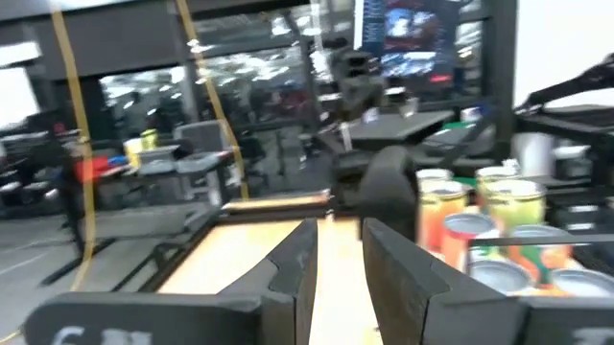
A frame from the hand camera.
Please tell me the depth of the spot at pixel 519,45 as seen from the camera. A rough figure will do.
Around 0.6 metres.
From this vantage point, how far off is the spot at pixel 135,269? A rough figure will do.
Looks like 2.4 metres.
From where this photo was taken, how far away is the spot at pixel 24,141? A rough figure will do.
Estimated at 2.0 metres.
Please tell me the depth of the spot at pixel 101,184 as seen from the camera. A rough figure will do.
It's roughly 2.1 metres from the lens.
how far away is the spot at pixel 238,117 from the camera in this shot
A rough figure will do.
Roughly 3.6 metres.
